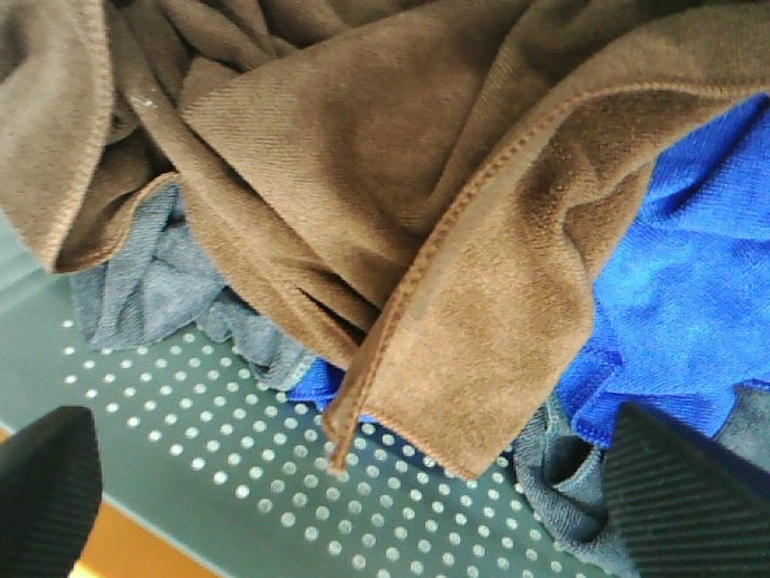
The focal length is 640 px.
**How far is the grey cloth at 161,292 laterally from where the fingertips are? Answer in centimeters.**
left: 8.0cm

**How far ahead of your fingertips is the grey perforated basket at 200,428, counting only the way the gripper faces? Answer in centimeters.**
12.1cm

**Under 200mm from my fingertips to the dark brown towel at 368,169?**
yes

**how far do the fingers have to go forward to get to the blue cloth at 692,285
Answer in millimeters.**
94mm

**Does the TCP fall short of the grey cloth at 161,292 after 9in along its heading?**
no

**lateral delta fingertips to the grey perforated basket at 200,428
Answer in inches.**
left: 2.4in

